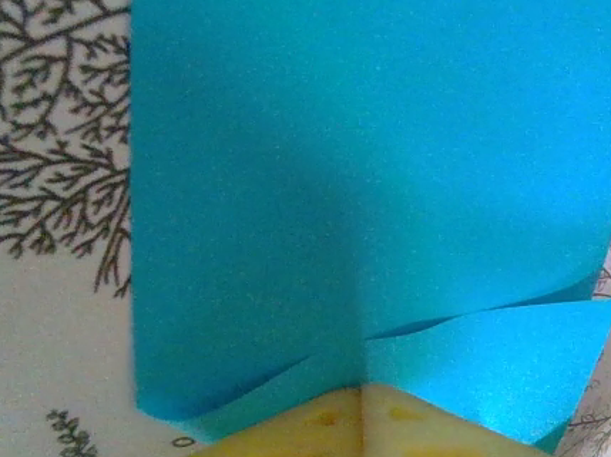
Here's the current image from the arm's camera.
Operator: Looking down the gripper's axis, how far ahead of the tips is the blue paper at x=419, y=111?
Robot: 0.9 cm.
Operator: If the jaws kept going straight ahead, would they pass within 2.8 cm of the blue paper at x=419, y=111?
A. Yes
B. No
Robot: B. No
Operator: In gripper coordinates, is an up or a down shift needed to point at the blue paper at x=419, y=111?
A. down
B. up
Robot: B. up
